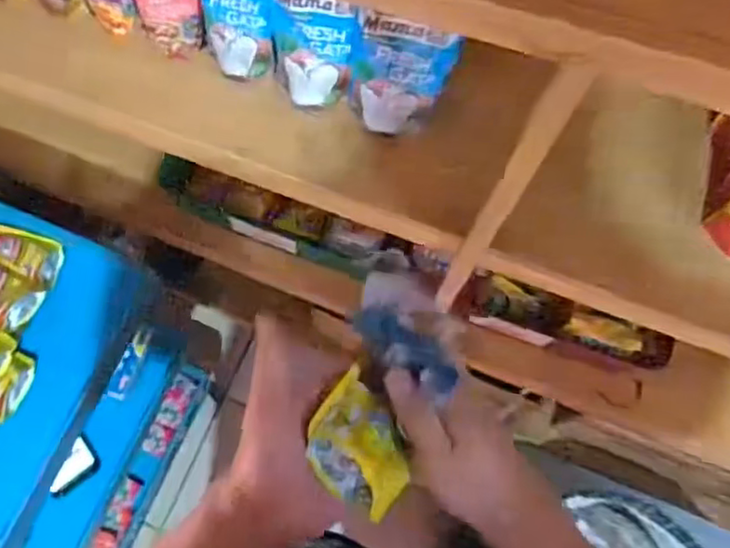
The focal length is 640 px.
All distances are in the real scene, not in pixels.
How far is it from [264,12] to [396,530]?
17.94 inches

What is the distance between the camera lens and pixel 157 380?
3.448 ft

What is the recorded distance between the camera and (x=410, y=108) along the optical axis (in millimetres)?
614

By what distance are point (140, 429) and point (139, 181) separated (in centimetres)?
40.2

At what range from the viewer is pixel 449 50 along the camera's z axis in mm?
556

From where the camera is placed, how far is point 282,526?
43.3 cm

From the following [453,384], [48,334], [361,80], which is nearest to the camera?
[453,384]

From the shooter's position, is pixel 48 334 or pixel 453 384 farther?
pixel 48 334

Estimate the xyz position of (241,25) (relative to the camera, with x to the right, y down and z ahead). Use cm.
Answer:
(-12.3, -24.5, 60.7)

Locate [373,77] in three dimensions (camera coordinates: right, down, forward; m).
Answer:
(0.006, -0.184, 0.597)

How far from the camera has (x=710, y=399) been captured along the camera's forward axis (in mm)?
986

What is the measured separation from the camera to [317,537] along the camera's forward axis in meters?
0.44

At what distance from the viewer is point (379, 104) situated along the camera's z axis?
24.48 inches

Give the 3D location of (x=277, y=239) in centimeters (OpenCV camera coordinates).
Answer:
(-13.1, -5.2, 92.2)

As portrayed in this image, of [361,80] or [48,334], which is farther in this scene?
[48,334]

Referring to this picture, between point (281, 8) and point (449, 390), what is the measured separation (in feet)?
1.20

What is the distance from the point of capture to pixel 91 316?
760 mm

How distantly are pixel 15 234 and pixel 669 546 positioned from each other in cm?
100.4

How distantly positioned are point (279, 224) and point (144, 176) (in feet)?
0.74

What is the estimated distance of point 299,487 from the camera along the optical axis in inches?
17.18

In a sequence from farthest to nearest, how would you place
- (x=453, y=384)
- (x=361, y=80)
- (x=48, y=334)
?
(x=48, y=334)
(x=361, y=80)
(x=453, y=384)

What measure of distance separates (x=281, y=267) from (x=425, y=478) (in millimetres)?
524
